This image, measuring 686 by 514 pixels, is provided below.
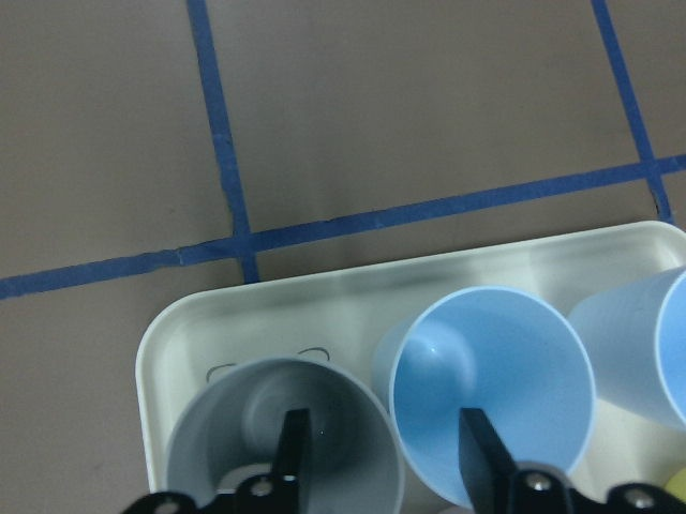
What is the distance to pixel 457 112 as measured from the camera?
0.275 metres

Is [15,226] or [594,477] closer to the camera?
[15,226]

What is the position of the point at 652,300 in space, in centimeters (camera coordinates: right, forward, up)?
(12.0, 19.4, -1.6)

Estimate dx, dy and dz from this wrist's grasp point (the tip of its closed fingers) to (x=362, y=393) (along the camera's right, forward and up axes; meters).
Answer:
(-0.006, 0.040, 0.003)

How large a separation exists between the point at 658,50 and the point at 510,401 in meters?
0.241

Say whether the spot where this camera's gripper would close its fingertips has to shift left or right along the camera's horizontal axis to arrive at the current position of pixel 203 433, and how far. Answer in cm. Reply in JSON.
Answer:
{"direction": "left", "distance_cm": 6.8}

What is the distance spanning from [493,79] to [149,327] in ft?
0.739

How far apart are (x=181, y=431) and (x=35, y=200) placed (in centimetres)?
13.9

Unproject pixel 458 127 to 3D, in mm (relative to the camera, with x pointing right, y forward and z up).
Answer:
(62, 274, 72)

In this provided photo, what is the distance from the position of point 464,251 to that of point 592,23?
167 millimetres

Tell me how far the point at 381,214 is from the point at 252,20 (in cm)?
12.4

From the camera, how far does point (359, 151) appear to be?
0.864 ft

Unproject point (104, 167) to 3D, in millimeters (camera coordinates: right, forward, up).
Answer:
(-117, 242, 45)

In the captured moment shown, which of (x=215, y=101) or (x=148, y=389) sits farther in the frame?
(x=215, y=101)

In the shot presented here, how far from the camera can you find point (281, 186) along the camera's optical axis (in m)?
0.254

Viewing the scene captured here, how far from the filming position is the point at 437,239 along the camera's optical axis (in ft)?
0.865

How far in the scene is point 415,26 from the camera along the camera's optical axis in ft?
0.913

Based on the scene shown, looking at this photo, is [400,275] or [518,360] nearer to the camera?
[518,360]

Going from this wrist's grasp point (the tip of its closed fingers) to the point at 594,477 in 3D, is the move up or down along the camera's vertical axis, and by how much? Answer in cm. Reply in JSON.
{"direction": "down", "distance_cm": 5.6}

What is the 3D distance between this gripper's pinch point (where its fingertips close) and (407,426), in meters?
0.082

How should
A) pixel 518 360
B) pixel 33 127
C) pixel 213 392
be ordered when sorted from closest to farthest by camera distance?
pixel 213 392
pixel 518 360
pixel 33 127

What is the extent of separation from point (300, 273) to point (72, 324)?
0.355ft

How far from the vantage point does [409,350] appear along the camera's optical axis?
0.806 feet

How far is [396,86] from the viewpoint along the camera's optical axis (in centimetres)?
27.1

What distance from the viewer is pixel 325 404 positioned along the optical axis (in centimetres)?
23.2

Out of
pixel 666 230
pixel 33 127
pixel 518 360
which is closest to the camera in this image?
pixel 518 360

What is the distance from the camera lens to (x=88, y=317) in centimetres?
23.1
